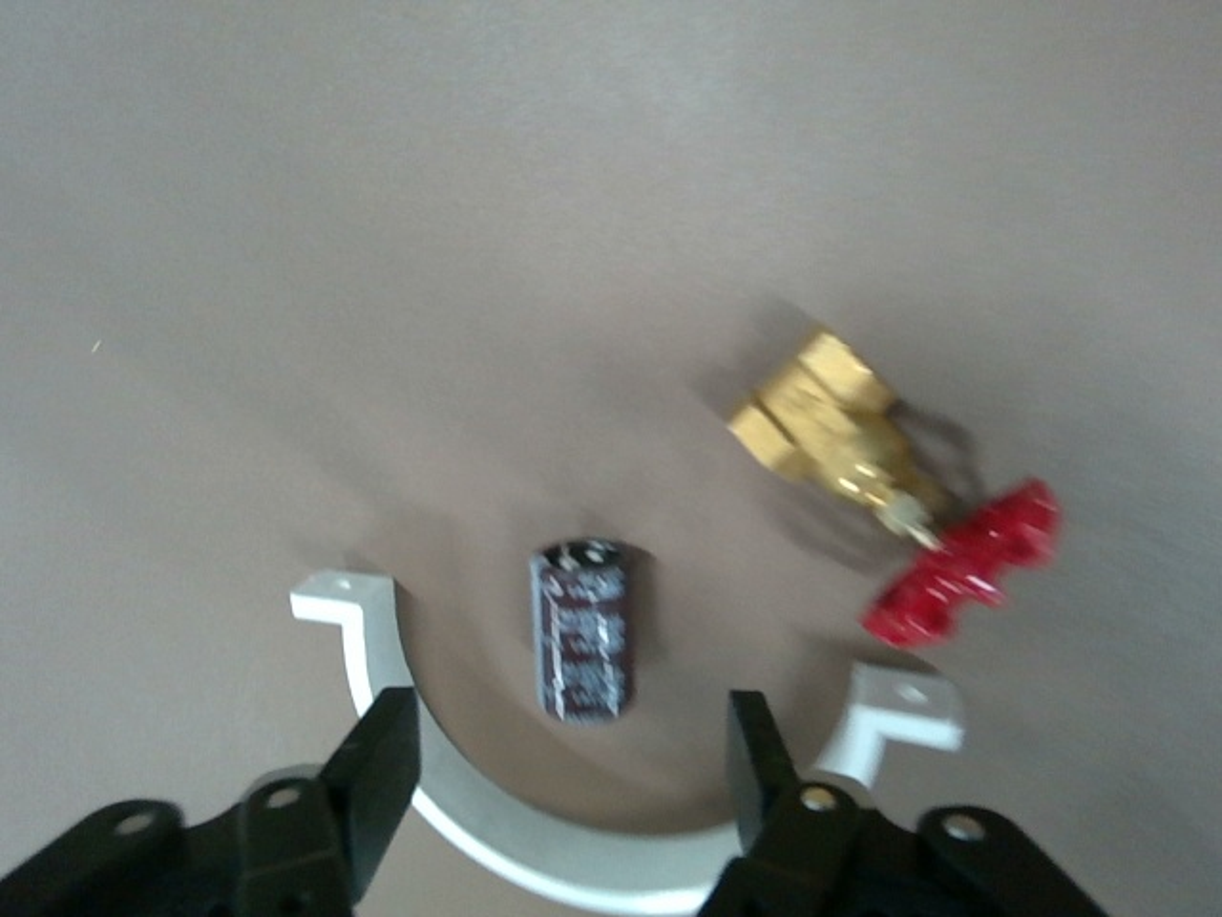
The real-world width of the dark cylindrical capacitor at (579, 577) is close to 1.0 in.
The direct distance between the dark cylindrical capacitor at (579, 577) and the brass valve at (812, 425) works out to 3.0 in.
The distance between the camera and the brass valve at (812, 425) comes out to 7.1 in.
